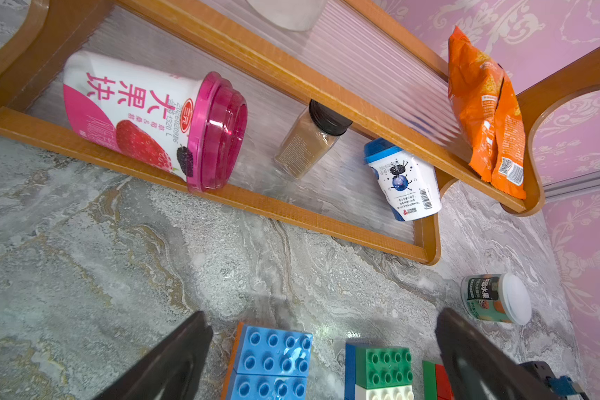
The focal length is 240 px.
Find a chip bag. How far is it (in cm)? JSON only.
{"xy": [488, 118], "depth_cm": 20.6}
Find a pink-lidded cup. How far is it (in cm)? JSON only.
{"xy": [155, 123], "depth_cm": 17.3}
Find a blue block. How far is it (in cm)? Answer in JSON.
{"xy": [271, 361], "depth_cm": 19.8}
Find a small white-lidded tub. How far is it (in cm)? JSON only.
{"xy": [495, 300], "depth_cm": 35.5}
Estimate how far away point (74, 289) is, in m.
0.18
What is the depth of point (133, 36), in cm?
26.0
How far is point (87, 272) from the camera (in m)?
0.19
